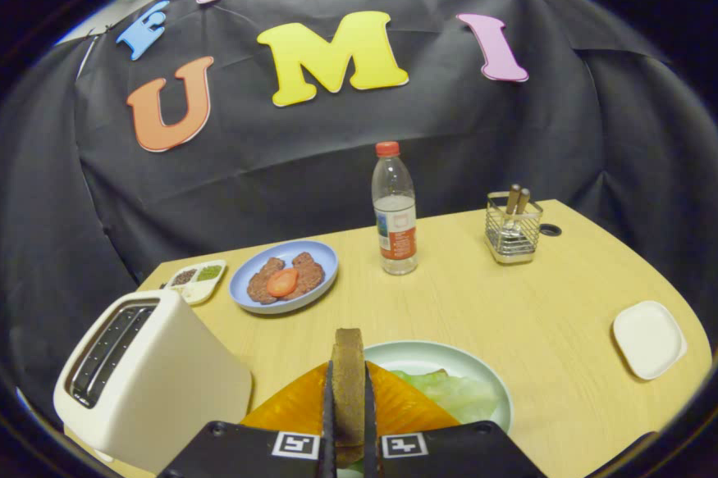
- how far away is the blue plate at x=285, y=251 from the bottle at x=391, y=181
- about 0.301 m
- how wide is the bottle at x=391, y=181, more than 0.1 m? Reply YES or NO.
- NO
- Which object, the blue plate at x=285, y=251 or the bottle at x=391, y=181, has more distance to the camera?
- the blue plate
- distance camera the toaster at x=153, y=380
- about 0.125 m
